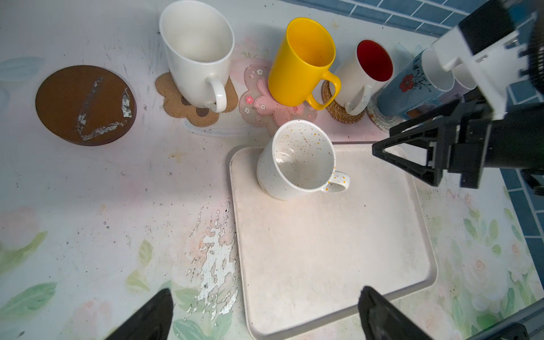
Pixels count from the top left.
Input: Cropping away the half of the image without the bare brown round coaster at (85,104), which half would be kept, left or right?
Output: left
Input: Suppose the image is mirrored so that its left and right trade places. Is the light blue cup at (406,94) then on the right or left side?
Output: left
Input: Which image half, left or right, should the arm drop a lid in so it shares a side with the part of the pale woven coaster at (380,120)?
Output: right
